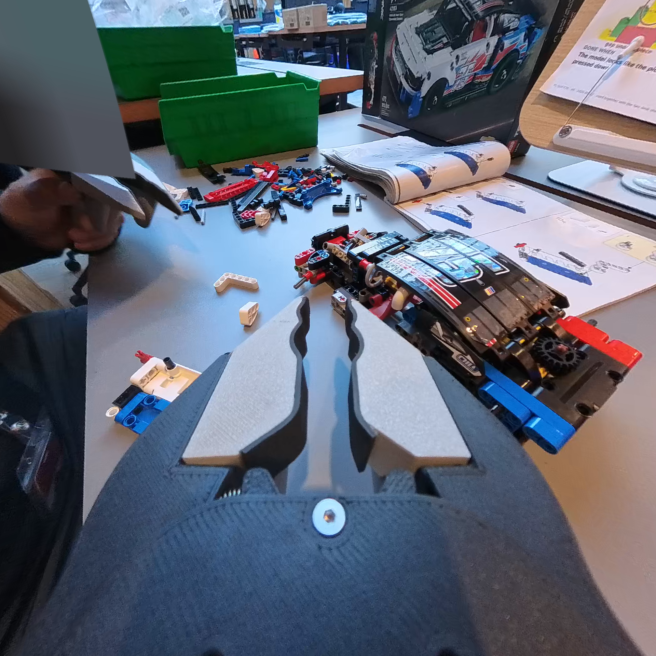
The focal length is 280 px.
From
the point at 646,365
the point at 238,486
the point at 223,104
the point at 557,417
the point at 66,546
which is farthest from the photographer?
the point at 223,104

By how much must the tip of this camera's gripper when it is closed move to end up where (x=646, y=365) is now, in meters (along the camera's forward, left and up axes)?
(0.047, -0.232, -0.041)

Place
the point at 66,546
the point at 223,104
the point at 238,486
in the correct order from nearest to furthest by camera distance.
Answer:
the point at 238,486 < the point at 66,546 < the point at 223,104

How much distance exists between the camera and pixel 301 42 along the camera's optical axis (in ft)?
8.602

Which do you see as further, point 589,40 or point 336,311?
point 589,40

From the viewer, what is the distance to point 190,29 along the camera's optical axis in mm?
567

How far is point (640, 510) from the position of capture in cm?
14.3

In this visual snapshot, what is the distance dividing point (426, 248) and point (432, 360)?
12.2 cm

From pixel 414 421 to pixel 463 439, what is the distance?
1.2 centimetres

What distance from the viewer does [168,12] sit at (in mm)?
558

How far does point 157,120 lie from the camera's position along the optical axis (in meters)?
0.635

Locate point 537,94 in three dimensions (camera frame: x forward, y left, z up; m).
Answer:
(0.356, -0.271, 0.302)

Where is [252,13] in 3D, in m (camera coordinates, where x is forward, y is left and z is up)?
(4.280, 1.172, 4.886)

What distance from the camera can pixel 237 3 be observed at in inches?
170.35

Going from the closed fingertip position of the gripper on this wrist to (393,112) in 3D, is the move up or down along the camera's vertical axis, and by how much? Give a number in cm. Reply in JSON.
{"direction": "up", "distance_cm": 50.0}

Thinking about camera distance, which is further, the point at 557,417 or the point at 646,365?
the point at 646,365

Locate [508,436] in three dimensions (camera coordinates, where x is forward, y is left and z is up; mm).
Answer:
(69, -45, -27)

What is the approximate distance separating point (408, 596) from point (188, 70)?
895 millimetres

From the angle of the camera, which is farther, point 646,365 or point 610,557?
point 646,365

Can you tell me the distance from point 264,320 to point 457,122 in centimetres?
55.9

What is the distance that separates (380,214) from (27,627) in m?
0.490

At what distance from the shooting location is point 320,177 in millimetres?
443

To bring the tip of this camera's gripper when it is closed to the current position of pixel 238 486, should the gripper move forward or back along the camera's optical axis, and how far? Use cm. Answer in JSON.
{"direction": "back", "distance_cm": 8.9}

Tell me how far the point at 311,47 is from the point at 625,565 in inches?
145.33

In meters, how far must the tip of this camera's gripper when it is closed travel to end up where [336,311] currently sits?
0.097

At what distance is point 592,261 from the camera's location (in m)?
0.277

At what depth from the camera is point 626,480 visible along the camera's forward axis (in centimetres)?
15.2
